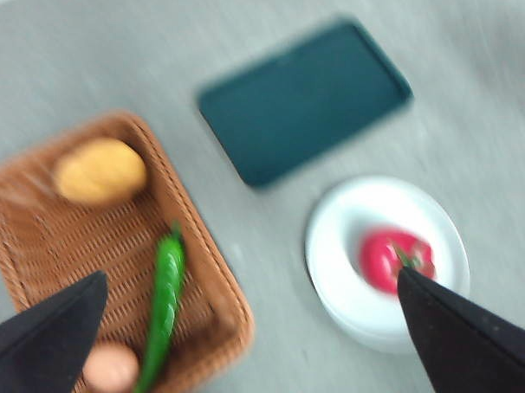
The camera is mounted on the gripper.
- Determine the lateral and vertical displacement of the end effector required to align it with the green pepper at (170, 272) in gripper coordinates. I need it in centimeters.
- The gripper should go 9.1 centimetres to the left and 16.4 centimetres down.
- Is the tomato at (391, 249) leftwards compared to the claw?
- No
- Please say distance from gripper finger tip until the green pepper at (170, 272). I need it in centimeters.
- Close to 31.9 centimetres.
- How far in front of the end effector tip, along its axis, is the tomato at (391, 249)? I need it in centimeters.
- About 28.7 centimetres along the axis.
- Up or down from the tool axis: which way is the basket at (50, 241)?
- To aim directly at the basket at (50, 241), the end effector must shift, in its own frame, down.
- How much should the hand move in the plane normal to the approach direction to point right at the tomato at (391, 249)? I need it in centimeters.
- To center the tomato at (391, 249) on the tool axis, the gripper moves 15.3 centimetres to the right and 15.2 centimetres down.
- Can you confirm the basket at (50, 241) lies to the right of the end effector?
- No
